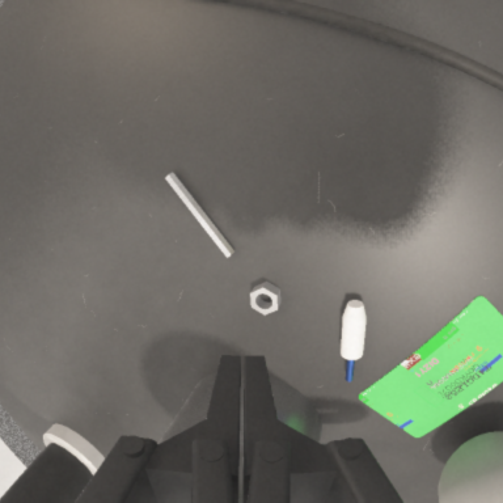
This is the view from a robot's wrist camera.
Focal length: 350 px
Laterally, the card at pixel (449, 370) lies away from the gripper tips by 0.105 meters to the right.
Lining up the fingers on the driver bit at pixel (199, 214) means moving them 0.020 meters to the left and 0.022 meters up.
To face the ball at pixel (491, 472) head-on, the hand should translate 0.123 meters to the right and 0.077 meters down.
The lateral shift required before the jaws line up with the nut at pixel (263, 304) is 0.010 meters to the right.
Measured at the fingertips, my distance to the plug at pixel (353, 334) is 0.075 meters.
Centering the tool tip on pixel (197, 290) calls for a sideways translation of 0.024 meters to the left.
